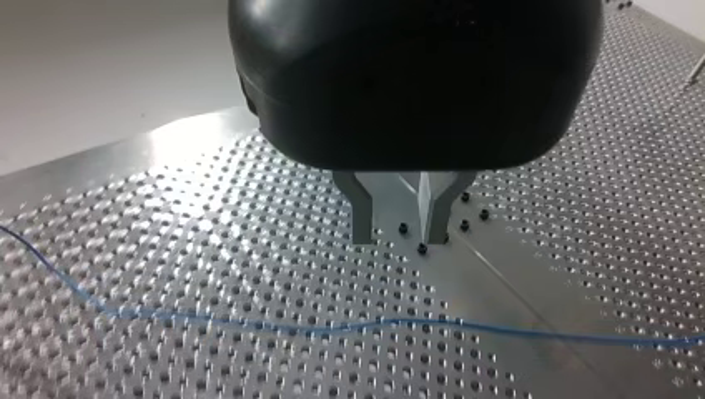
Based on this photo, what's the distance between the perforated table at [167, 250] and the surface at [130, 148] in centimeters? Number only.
14.6
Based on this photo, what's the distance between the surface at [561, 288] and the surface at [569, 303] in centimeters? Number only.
1.7
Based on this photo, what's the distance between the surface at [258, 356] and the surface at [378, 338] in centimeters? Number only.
10.2
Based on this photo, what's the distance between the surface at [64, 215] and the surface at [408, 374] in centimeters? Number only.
34.4
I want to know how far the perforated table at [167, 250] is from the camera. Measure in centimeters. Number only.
46.0
